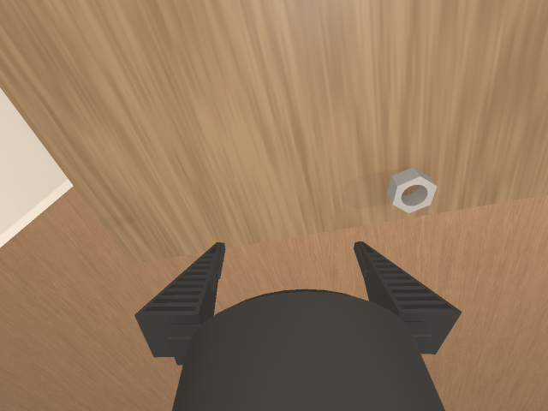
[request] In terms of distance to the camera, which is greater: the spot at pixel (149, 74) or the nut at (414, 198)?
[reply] nut at (414, 198)
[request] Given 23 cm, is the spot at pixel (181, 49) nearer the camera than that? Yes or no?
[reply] yes
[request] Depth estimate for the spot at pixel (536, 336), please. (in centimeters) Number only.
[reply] 171.7
